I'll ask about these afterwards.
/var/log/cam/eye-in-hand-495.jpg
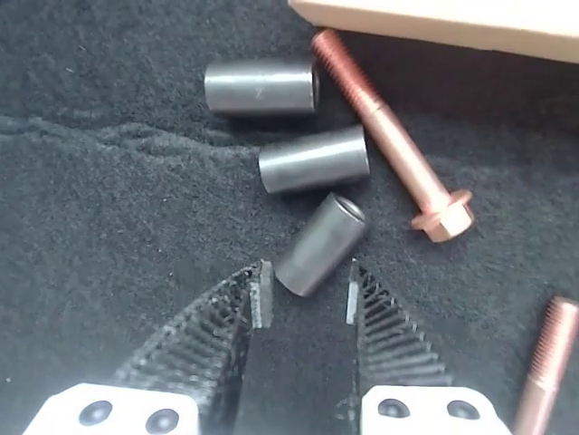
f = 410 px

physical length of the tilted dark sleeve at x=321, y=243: 4 centimetres.
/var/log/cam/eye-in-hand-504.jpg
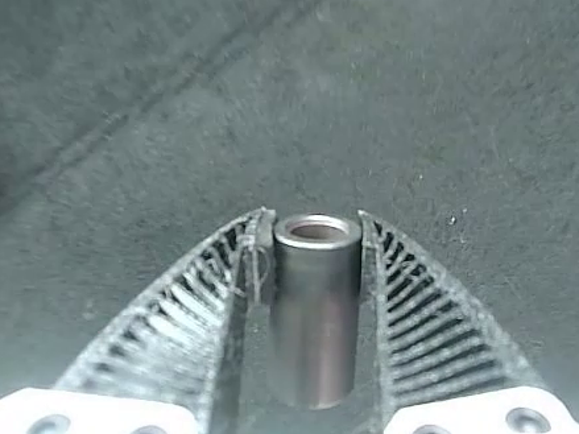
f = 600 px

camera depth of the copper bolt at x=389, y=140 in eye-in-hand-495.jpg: 14 centimetres.
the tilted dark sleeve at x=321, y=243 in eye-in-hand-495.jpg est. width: 2 centimetres.
